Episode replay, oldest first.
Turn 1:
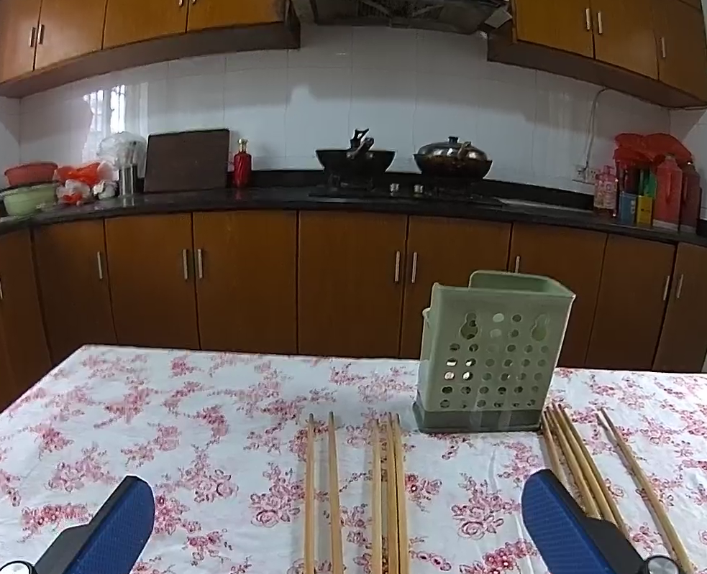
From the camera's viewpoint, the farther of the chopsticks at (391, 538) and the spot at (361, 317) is the spot at (361, 317).
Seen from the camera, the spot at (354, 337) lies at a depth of 5.3 feet.
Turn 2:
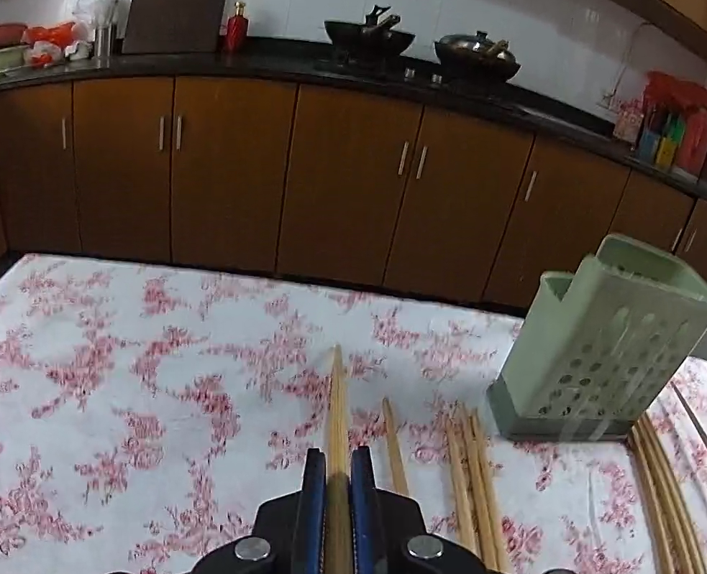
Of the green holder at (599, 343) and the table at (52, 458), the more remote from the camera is the green holder.
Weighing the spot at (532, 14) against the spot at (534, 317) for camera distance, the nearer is the spot at (534, 317).
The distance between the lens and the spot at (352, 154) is 4.4 feet.
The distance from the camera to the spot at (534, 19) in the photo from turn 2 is 5.1 feet.
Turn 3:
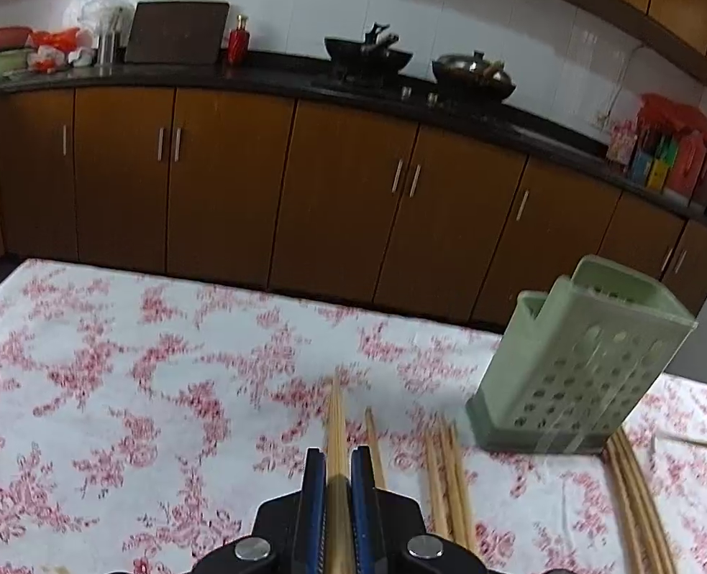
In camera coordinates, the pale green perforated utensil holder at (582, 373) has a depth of 0.9 feet.
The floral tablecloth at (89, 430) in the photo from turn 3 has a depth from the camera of 0.8 feet.
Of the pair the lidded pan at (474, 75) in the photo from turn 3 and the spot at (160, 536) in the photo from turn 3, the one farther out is the lidded pan at (474, 75) in the photo from turn 3.
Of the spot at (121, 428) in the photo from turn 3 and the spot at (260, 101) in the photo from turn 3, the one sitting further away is the spot at (260, 101) in the photo from turn 3.
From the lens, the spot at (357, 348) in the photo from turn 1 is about 5.4 feet away.
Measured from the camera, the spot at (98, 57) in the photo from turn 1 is 5.2 feet away.
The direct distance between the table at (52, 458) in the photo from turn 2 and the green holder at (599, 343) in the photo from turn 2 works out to 1.1 feet.
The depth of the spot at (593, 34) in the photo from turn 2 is 5.2 feet.
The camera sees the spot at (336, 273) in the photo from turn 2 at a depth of 5.1 feet.
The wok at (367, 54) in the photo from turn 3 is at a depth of 4.4 feet.
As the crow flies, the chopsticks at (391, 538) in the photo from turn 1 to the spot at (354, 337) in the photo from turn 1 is 4.5 feet.
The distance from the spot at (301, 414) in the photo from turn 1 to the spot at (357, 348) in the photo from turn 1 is 4.0 feet.
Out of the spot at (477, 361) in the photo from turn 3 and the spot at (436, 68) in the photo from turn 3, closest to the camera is the spot at (477, 361) in the photo from turn 3.
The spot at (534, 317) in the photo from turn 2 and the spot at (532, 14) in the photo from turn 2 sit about 6.2 feet from each other.
